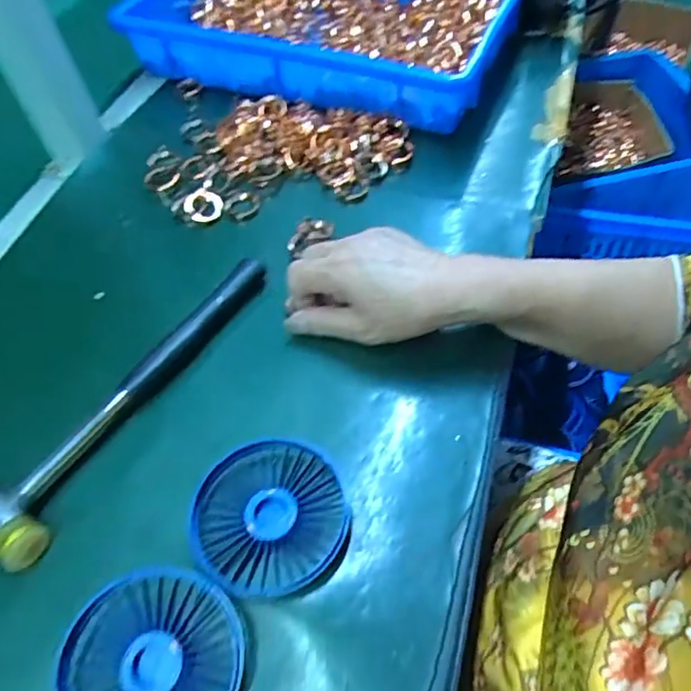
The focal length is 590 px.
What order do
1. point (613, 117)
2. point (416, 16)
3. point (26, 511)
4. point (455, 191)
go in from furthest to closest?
point (613, 117) → point (416, 16) → point (455, 191) → point (26, 511)

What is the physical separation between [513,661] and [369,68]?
17.55 inches

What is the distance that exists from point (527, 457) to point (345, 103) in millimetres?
380

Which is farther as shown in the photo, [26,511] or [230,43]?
[230,43]

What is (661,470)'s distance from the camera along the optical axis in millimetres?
242

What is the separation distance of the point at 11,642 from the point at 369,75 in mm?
464

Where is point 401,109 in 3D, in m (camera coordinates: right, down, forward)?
(0.051, -0.209, 0.520)

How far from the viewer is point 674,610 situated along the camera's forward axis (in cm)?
20.2

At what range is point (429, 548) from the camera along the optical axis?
32.9cm

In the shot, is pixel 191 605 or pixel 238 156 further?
pixel 238 156

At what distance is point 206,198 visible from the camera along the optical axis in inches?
19.02

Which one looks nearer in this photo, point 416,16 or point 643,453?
point 643,453

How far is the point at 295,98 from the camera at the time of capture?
56.0 centimetres

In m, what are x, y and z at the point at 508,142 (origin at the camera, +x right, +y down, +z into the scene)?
(0.150, -0.186, 0.529)

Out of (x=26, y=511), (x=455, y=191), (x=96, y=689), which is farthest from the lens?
(x=455, y=191)

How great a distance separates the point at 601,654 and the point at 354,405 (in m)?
0.207

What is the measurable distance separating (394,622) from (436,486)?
7.9 centimetres

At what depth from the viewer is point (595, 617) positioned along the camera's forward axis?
0.232 meters

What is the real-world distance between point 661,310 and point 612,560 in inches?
7.87

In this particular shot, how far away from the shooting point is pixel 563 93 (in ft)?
1.834

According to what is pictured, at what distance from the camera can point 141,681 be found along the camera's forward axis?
0.958 ft

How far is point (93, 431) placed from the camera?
369 mm

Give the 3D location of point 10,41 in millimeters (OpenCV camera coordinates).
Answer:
(-240, -219, 447)
